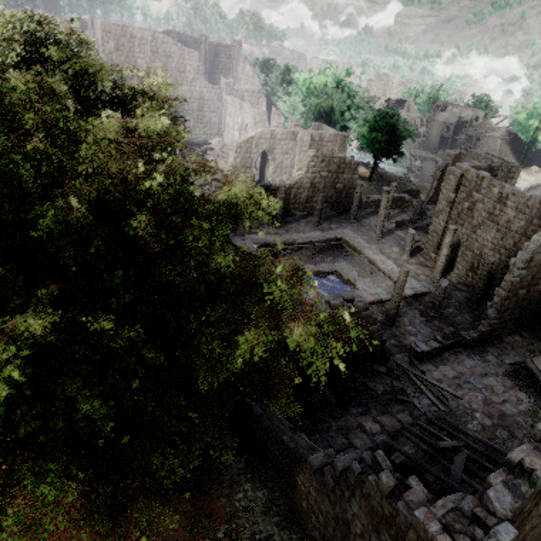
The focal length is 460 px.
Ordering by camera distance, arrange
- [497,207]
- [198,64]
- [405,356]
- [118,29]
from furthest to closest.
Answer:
[198,64]
[118,29]
[497,207]
[405,356]

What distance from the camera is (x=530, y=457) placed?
7.88 m

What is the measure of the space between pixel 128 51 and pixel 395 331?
49.5m

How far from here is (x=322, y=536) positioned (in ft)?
40.6

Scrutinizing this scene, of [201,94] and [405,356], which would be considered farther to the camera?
[201,94]

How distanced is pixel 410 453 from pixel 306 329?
10693 millimetres

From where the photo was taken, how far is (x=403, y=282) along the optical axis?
22.7m

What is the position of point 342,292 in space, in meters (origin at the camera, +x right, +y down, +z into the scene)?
(4.28, 1.32, 26.14)

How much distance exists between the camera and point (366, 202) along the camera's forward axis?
135 ft

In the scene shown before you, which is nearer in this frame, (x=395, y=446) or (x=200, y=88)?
(x=395, y=446)

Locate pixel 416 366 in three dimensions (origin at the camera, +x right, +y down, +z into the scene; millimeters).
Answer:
(7016, 4590, 20656)

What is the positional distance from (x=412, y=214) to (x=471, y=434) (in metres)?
28.7

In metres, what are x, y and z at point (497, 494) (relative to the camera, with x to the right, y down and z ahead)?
(4.31, 4.25, 7.73)

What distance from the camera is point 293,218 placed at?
37.1m

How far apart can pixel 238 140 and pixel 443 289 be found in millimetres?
28843

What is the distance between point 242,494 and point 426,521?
837 cm

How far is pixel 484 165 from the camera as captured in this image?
1232 inches

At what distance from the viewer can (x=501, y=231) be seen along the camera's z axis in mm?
27960

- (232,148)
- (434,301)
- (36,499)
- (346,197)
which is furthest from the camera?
(232,148)

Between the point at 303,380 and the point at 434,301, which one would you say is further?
the point at 434,301

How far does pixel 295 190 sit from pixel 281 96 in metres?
38.9

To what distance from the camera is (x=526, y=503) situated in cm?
776

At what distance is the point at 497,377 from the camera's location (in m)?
20.7
